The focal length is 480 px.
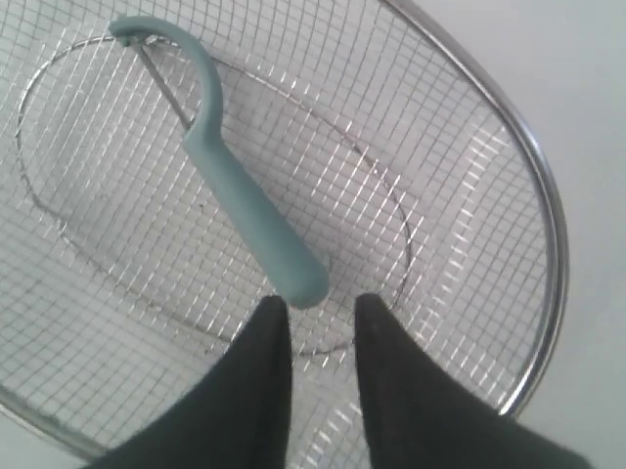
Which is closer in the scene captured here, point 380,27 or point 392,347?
point 392,347

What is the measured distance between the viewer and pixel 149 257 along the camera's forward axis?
0.803ft

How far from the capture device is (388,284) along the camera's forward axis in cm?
23.3

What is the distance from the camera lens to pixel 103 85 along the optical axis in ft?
0.803

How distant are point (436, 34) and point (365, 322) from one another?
11.1 centimetres

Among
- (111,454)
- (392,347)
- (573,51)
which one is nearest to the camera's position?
(111,454)

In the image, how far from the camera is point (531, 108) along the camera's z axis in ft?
0.742

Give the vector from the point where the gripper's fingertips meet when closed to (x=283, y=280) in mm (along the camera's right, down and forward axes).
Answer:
(-12, -2, 94)

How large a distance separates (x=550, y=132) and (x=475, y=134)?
0.110ft

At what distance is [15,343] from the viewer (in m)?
0.255

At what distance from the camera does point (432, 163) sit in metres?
0.228

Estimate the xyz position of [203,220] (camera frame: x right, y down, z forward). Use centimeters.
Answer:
(-5.4, 0.3, 24.1)

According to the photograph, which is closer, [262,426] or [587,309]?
[262,426]

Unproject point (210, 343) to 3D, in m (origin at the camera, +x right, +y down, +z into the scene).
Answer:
(-0.051, 0.065, 0.243)

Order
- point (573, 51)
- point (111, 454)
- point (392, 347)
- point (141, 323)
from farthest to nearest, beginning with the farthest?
point (141, 323), point (573, 51), point (392, 347), point (111, 454)

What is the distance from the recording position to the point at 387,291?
9.19 inches

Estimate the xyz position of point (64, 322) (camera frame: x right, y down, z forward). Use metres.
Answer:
(-0.127, 0.056, 0.250)

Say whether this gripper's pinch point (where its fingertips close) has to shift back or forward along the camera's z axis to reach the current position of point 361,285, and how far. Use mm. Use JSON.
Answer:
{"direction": "forward", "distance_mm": 114}

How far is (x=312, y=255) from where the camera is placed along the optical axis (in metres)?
0.221

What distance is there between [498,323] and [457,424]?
18.3 centimetres

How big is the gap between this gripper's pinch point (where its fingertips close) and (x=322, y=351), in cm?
12.4

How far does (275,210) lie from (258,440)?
0.147 meters

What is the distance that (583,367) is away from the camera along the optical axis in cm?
22.8

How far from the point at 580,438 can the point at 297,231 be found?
0.165m

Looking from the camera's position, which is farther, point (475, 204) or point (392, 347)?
point (475, 204)

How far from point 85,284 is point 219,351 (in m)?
0.077

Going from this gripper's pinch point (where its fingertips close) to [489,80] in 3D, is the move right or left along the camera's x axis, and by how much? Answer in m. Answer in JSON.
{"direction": "right", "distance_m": 0.061}
